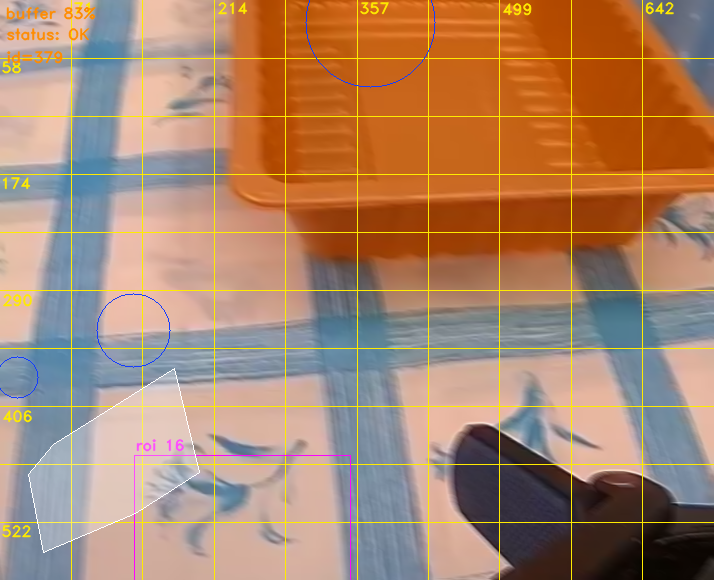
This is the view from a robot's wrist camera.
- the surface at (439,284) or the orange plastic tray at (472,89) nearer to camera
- the surface at (439,284)
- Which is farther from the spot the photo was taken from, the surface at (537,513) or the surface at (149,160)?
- the surface at (149,160)
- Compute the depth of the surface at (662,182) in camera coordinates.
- 11.6 inches
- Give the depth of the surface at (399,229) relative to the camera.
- 12.7 inches
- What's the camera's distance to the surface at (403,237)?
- 12.9 inches
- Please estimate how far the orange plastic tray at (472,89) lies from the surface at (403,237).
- 5.8 inches
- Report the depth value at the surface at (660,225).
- 14.7 inches
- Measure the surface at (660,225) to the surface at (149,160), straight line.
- 10.3 inches
